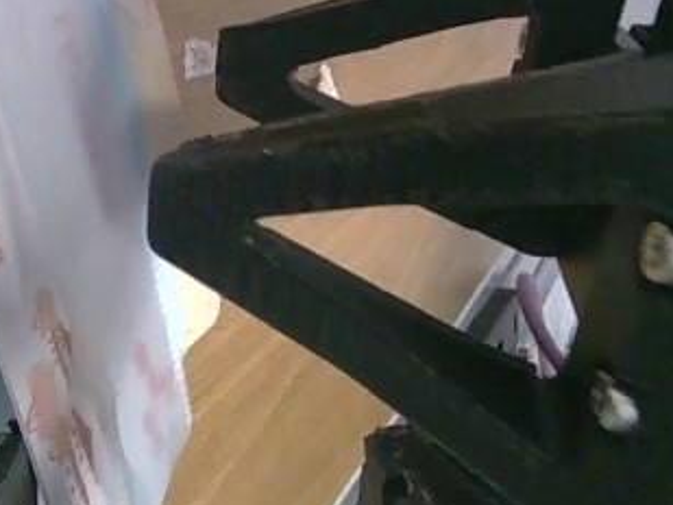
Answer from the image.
What depth does the camera see the point at (116,490) at?
=> The point at (116,490) lies at roughly 124 millimeters from the camera.
which is nearer, the point at (33,301) or the point at (399,244)
=> When the point at (33,301) and the point at (399,244) are compared by distance to the camera, the closer is the point at (33,301).
need distance the point at (325,266) to the point at (33,301)
=> As the crow flies, the point at (325,266) to the point at (33,301) is 41 millimeters.
I'd like the distance from the camera to the point at (661,144).
=> Seen from the camera, the point at (661,144) lies at a depth of 92 millimeters.
